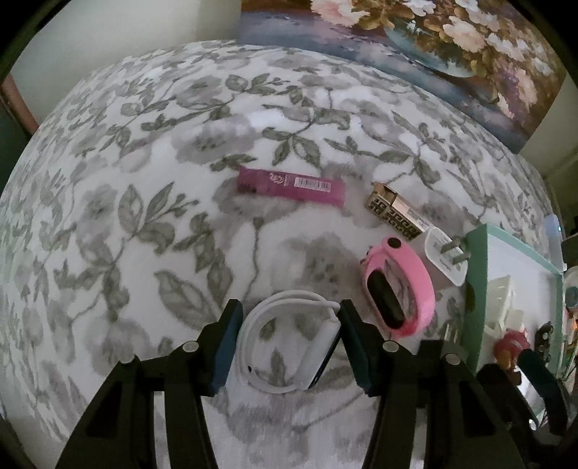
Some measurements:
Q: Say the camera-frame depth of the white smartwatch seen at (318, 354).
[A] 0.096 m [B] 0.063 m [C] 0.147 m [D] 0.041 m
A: [A]
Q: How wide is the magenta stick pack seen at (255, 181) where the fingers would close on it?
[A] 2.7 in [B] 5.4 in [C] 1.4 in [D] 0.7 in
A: [D]
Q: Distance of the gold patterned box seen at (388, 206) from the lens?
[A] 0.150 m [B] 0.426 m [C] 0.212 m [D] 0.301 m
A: [A]
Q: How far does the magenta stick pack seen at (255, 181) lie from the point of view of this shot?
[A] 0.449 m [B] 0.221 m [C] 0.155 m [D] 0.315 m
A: [C]
